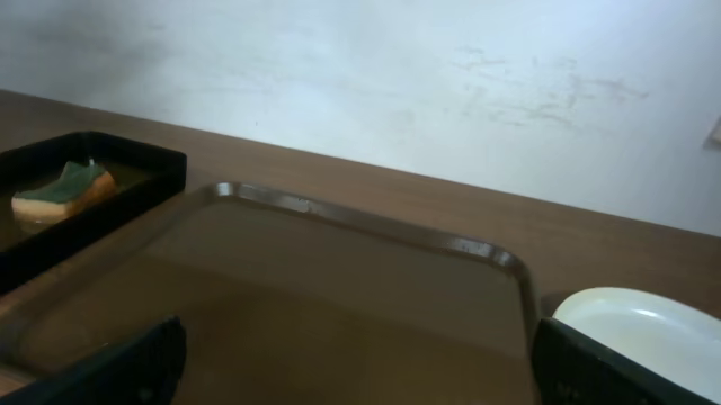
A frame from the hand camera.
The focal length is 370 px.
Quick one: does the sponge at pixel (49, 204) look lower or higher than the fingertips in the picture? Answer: Higher
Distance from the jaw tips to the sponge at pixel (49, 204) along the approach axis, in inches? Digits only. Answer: 10.8
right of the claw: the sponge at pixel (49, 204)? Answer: No
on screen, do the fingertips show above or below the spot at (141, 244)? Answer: Below
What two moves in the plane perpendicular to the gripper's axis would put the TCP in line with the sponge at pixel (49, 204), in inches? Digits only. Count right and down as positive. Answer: (-13.0, 3.6)
